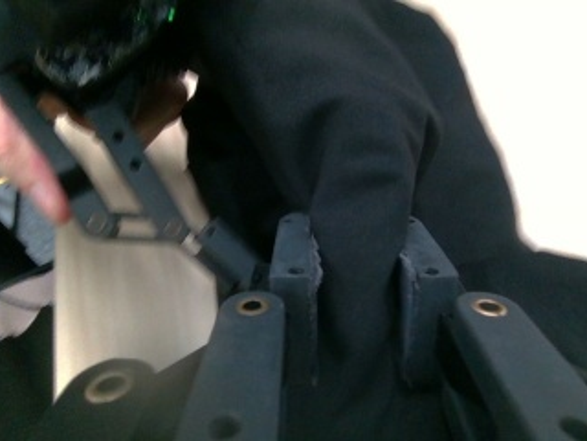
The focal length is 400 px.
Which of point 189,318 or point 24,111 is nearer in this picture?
point 24,111

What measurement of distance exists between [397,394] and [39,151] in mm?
119

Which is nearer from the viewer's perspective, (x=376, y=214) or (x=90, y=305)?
(x=376, y=214)

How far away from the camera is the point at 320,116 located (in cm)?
10.5

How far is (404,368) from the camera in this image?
0.084 metres

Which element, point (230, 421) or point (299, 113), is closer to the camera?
point (230, 421)

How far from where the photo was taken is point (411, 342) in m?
0.081

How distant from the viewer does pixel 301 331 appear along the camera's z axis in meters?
0.079

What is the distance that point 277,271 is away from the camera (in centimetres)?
7.9

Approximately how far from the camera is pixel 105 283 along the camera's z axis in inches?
8.09

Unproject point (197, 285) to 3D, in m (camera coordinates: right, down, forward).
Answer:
(-0.046, 0.031, 0.194)

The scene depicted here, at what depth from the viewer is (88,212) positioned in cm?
12.4

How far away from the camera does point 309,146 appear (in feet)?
0.362

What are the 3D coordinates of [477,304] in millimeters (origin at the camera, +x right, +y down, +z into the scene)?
(32, 14, 67)

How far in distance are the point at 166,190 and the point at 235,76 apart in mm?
42

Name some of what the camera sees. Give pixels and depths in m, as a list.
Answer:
- cloth (364, 166): 0.094 m

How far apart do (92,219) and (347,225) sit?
80 mm

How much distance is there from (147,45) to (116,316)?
0.125 metres
